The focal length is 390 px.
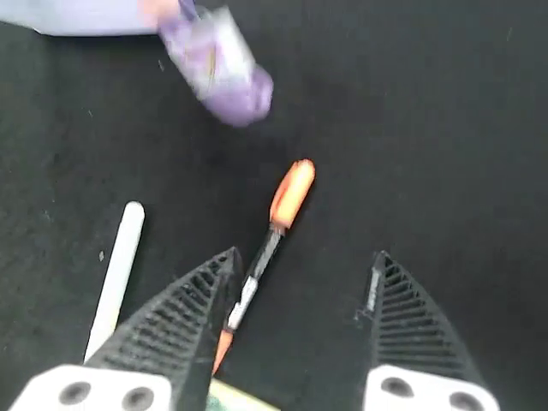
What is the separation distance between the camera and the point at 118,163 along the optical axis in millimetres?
257

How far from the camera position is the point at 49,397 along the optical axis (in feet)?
0.232

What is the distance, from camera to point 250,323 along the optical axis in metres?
0.234

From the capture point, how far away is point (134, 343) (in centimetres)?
9.1

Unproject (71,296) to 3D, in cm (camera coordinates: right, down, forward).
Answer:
(-12.2, 5.8, 24.1)

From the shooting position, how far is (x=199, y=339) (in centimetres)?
9.4

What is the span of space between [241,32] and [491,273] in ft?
0.734

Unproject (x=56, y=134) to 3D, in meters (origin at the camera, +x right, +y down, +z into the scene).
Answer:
(-0.143, -0.047, 0.264)

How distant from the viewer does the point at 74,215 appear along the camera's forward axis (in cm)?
25.1

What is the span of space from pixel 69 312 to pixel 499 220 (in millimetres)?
270

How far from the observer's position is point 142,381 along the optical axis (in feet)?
0.249

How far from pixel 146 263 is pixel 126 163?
0.068 meters

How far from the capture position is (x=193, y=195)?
0.821 feet

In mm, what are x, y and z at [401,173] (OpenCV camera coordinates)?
(84, -19, 247)

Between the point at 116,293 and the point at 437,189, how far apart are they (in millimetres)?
206

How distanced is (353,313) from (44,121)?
0.788 ft

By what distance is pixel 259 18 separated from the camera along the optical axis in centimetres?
27.1

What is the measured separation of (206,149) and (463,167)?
0.164 m
